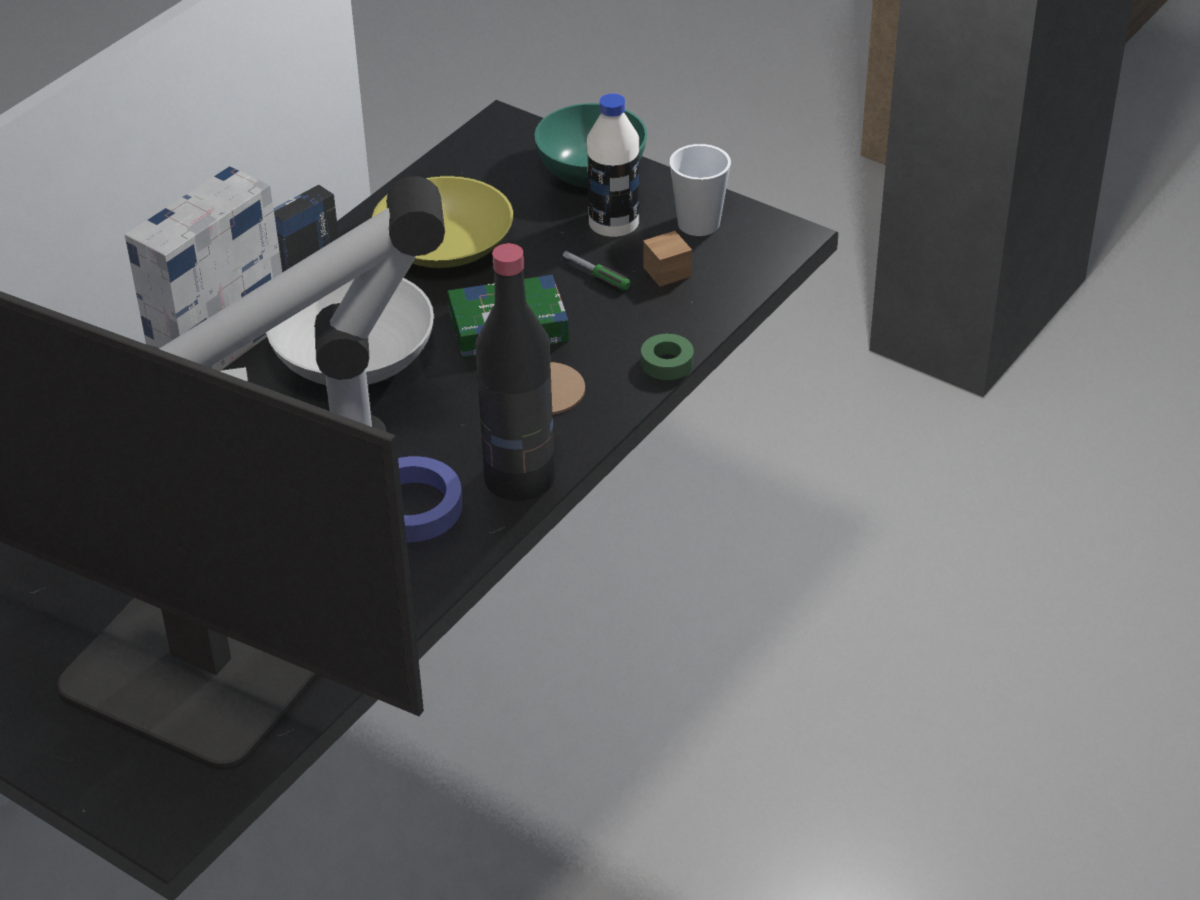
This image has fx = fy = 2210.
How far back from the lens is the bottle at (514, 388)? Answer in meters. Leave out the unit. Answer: 2.24
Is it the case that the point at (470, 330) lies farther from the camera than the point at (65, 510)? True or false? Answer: true
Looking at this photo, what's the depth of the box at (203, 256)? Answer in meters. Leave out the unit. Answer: 2.41
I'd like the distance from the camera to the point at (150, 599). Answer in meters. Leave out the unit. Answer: 2.11
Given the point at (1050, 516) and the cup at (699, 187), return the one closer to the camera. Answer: cup at (699, 187)
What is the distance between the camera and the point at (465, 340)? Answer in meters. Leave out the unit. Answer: 2.51
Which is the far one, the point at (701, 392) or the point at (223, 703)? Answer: point at (701, 392)
